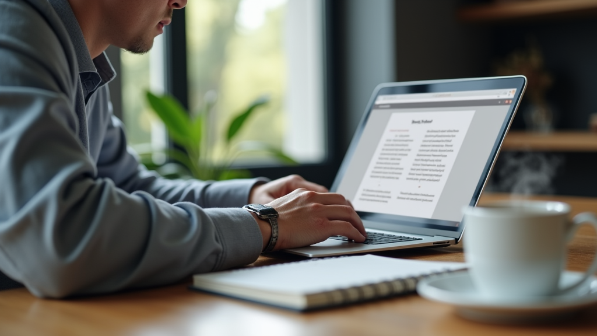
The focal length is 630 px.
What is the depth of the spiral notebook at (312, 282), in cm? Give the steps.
Opposite edges: (223, 295), (464, 263)
Actual span ≈ 26.1 cm
Apparent span = √((464 - 223)² + (295 - 263)²) = 243 px
Depth = focal length · actual span / apparent span = 630 · 26.1 / 243 = 67.7 cm
